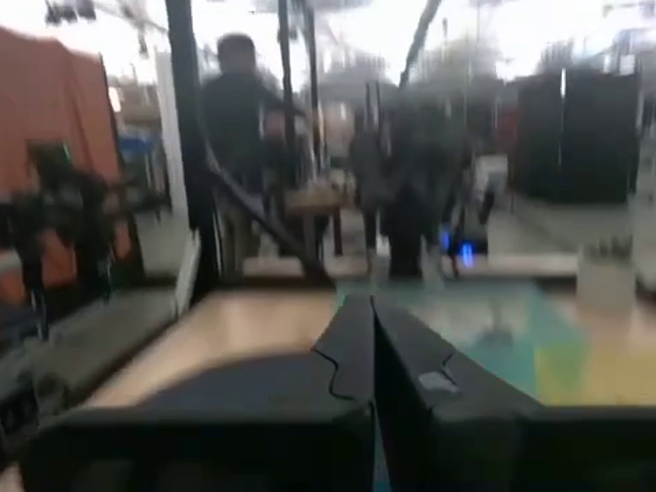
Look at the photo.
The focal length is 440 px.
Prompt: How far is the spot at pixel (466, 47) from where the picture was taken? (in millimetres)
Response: 4123 mm.

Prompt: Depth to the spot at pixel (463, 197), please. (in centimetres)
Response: 60.1 cm.

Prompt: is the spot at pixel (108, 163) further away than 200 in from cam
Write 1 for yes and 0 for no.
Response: 0

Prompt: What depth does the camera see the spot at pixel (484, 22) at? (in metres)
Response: 4.093 m.

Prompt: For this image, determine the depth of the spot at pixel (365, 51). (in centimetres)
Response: 304.7 cm.

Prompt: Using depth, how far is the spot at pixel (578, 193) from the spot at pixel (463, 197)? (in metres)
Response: 5.452 m.

